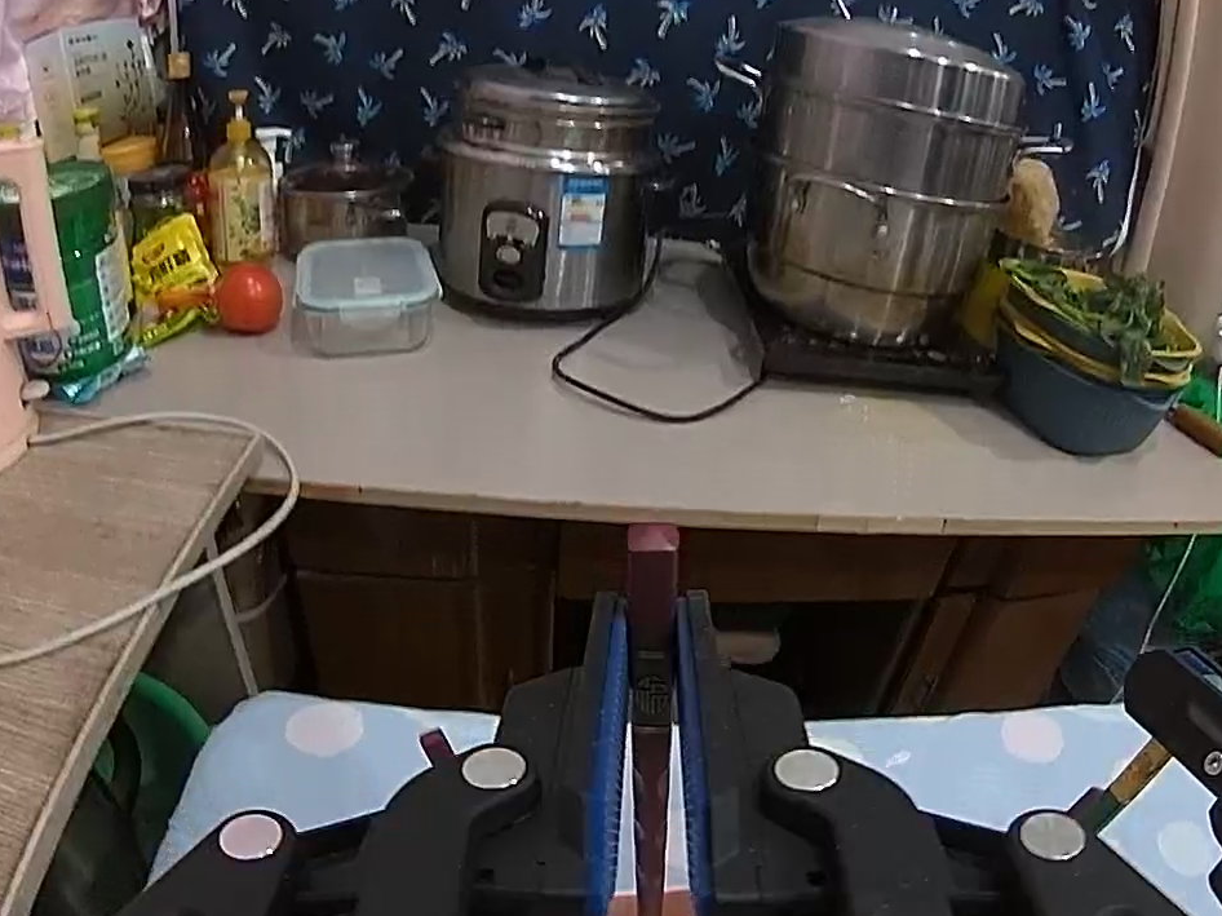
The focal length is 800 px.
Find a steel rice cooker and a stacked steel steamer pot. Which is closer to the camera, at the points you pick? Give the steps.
Steel rice cooker: at (547, 203), depth ~ 78.9 cm
Stacked steel steamer pot: at (889, 175), depth ~ 70.4 cm
Compare the depths: 70.4 < 78.9
Answer: stacked steel steamer pot
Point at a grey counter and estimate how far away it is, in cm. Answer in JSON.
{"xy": [778, 448], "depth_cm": 70.5}
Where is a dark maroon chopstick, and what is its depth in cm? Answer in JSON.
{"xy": [651, 731], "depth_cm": 11.8}
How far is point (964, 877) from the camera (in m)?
0.065
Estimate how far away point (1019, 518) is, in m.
0.648
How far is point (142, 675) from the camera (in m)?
0.590
